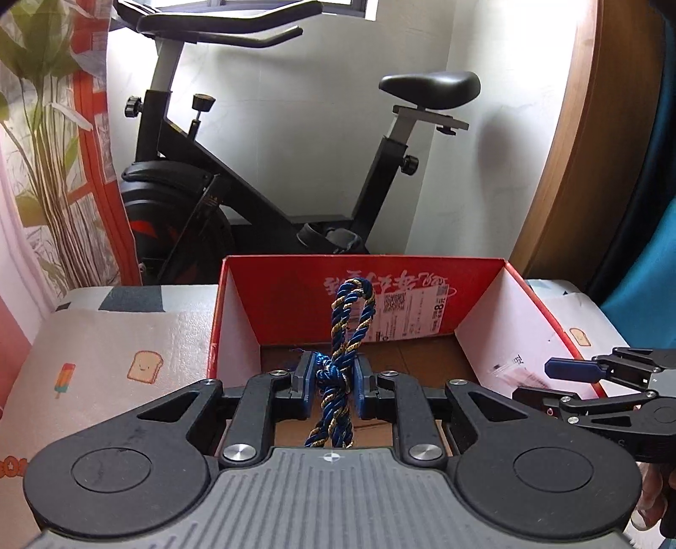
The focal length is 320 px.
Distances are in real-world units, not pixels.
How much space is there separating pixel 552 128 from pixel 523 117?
3.88 inches

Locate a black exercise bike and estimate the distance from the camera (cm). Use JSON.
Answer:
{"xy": [237, 199], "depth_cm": 72.0}

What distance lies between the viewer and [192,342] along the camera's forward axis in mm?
340

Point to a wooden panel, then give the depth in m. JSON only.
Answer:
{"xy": [592, 169], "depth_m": 0.438}

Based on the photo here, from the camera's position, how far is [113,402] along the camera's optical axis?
0.840 feet

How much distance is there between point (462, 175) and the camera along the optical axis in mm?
820

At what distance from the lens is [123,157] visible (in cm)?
73.6

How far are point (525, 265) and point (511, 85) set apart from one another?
0.431 metres

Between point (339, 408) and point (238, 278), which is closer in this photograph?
point (339, 408)

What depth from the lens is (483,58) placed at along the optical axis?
24.48 inches

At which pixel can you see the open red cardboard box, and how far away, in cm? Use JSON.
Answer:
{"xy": [296, 279], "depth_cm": 28.6}

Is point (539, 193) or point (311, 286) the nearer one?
point (311, 286)

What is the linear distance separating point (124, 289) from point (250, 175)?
2.181ft

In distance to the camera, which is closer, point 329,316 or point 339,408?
point 339,408

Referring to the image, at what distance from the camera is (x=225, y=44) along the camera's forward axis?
633 mm

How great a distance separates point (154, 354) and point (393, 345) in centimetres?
27.9

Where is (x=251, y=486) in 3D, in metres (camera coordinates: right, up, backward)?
(-0.015, -0.037, -0.047)

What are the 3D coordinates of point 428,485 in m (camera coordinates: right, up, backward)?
(0.018, -0.037, -0.048)

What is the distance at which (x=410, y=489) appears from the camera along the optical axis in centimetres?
4.7

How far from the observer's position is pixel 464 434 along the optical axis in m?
0.069
